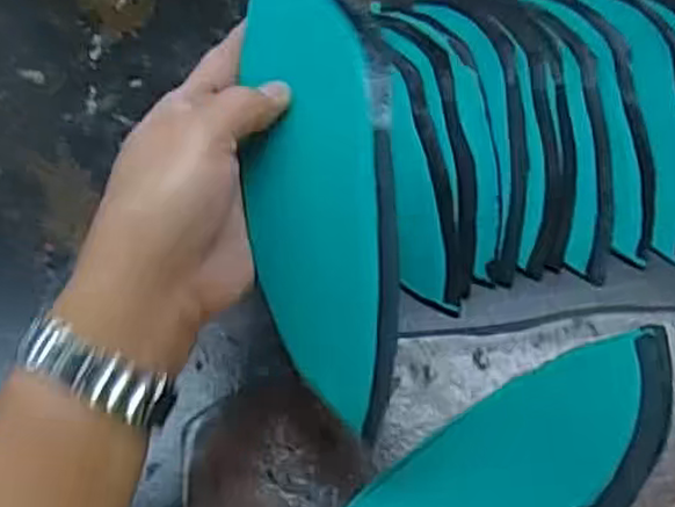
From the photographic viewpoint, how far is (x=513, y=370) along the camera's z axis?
1.238ft

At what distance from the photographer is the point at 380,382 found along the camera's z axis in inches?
12.27

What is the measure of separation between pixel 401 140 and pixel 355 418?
199 millimetres

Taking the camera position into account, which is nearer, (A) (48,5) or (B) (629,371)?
(B) (629,371)

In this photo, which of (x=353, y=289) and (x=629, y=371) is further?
(x=629, y=371)

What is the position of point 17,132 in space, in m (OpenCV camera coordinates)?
(-0.200, -0.075, 0.494)

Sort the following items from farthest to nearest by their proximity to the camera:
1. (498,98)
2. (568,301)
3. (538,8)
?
(538,8) → (498,98) → (568,301)

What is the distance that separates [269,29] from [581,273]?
0.208m

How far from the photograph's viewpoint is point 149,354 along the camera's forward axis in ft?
0.929

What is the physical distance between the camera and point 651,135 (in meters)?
0.464

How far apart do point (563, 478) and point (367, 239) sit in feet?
0.442

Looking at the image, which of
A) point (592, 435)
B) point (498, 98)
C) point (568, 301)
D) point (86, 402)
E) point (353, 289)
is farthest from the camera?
point (498, 98)

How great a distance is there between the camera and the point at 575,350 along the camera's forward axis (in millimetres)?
375

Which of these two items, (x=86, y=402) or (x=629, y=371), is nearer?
(x=86, y=402)

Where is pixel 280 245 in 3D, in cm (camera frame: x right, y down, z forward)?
(-2.3, -0.3, 32.2)

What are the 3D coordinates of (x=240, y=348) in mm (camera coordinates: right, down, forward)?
(-50, 50, 411)

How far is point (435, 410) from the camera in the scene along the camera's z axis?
367 mm

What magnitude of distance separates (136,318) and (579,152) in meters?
0.288

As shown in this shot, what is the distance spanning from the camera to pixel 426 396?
372 mm

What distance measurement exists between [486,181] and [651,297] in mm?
106

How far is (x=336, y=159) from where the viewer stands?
0.324 meters

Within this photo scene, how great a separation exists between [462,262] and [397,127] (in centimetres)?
9.2

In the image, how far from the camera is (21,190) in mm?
473
